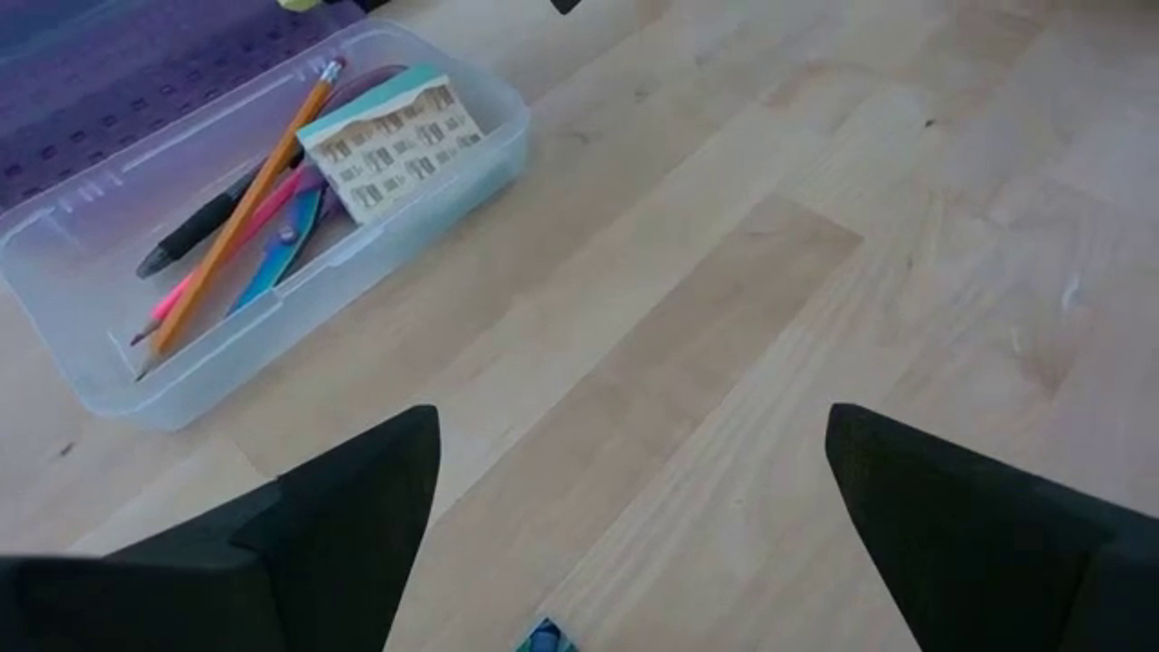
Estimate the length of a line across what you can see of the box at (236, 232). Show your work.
True size: about 21.3 cm
Edges: (50, 346), (492, 76)
Size in the image = sqrt((492 - 50)^2 + (346 - 76)^2) = 518 px
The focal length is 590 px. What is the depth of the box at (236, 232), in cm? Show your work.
Depth = focal length * true size / size in the image = 590 * 21.3 / 518 = 24.3 cm
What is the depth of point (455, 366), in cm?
24.3
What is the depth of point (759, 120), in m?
0.315
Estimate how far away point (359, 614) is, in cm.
7.8
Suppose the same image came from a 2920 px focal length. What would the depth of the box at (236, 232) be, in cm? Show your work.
Depth = focal length * true size / size in the image = 2920 * 21.3 / 518 = 120.1 cm
